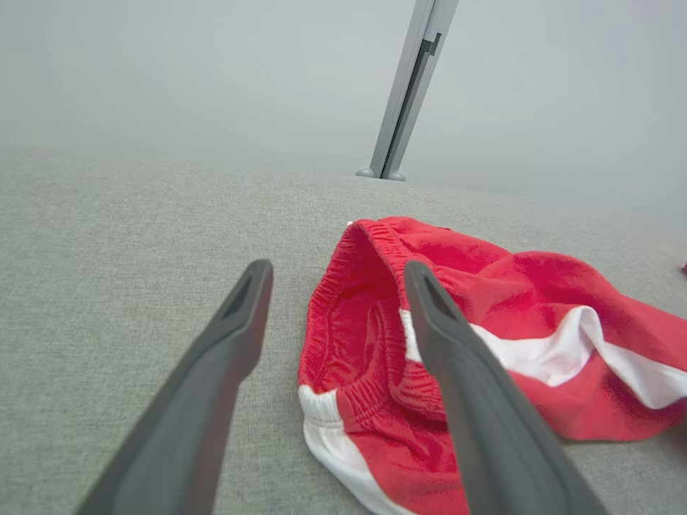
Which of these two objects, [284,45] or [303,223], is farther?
[284,45]

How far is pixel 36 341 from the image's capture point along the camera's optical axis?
0.181 metres

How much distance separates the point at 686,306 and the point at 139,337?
46.1 centimetres

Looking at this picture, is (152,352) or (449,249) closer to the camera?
(152,352)

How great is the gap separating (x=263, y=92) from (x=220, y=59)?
0.084 meters

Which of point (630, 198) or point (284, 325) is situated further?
point (630, 198)

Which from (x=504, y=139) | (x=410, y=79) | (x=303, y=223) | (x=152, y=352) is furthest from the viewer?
(x=504, y=139)

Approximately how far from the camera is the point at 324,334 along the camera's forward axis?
0.671 ft

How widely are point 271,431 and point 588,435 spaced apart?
17.0 centimetres

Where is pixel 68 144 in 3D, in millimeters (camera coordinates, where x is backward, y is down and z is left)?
(-616, -202, 492)

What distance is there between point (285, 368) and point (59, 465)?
10.4 cm

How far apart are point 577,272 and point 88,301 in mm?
302

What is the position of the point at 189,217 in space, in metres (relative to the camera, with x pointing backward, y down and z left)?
(-0.283, -0.032, 0.123)

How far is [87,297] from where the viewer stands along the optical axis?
0.207m

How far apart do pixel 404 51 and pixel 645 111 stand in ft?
1.813

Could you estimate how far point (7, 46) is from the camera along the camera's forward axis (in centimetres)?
51.0

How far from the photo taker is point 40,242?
0.234 metres

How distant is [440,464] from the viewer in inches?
5.86

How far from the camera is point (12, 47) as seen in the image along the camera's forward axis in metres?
0.512

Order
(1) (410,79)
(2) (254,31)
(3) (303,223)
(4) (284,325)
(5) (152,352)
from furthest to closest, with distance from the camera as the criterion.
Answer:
(1) (410,79) > (2) (254,31) > (3) (303,223) > (4) (284,325) > (5) (152,352)

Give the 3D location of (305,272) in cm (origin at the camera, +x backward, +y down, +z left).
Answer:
(-25.6, 1.0, 2.7)

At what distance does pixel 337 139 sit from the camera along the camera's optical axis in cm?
67.2

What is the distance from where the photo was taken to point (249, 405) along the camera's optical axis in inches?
6.99
